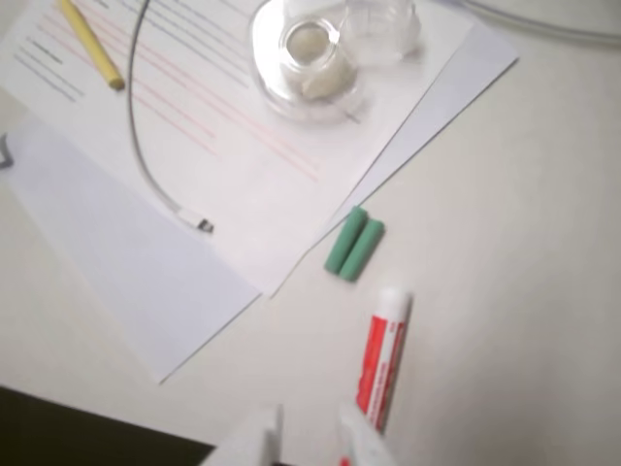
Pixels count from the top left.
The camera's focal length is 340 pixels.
<question>Estimate depth: the tape roll seen at [311, 54]. Use centimetres. A rough figure will do. Digits only.</question>
<answer>19</answer>
<question>Now find how far the surface at [605, 276] is from the surface at [343, 240]. Use centimetres. A rough figure will do. Digits only.</question>
<answer>15</answer>
<question>I'd like the distance from the camera to the red marker seen at [382, 357]. Use centimetres. A rough figure will do. Digits only.</question>
<answer>18</answer>
<question>The yellow pen seen at [92, 45]: how much farther than the surface at [536, 394], in centimetres? A rough figure will do. Digits only.</question>
<answer>3</answer>
<question>Depth reading at the surface at [343, 64], in centimetres? A rough figure will do. Digits only.</question>
<answer>19</answer>
<question>From this vantage point, how far off is the surface at [36, 324], in centimetres? A rough figure will do. Digits only.</question>
<answer>23</answer>
<question>How far is the surface at [605, 276] from me, looking through this camera, in centimetres? A rough figure will do. Digits only.</question>
<answer>19</answer>
<question>What is the depth value of the surface at [343, 240], in centimetres? A rough figure will do. Digits only.</question>
<answer>20</answer>
